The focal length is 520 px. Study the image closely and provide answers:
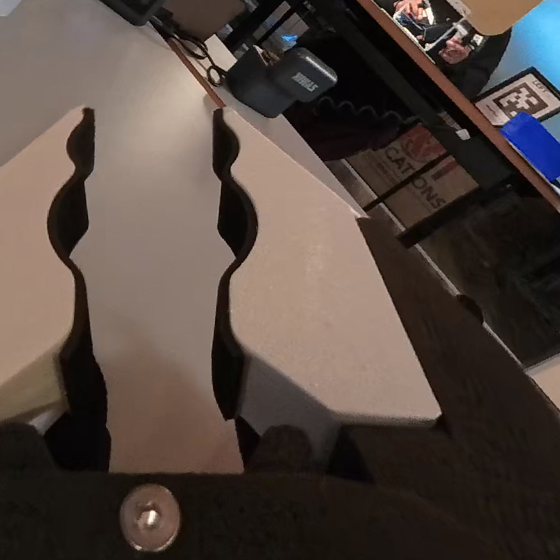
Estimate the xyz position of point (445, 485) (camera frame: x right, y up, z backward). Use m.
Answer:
(0.016, -0.020, -0.069)

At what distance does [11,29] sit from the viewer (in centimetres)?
27.6

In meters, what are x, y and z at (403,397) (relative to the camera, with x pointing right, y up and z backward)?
(0.014, -0.013, -0.075)

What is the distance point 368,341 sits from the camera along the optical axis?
0.081 m

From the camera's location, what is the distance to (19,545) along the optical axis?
5.1 centimetres

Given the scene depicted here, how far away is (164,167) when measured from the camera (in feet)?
1.123

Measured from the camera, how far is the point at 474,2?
4.920 ft

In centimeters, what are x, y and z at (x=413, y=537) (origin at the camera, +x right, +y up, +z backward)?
(1.1, -2.3, -6.0)

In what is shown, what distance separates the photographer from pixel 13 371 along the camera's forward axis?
6.6 cm

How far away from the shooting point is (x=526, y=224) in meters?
3.866

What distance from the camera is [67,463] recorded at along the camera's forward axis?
0.182 m

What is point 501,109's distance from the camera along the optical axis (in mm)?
2520
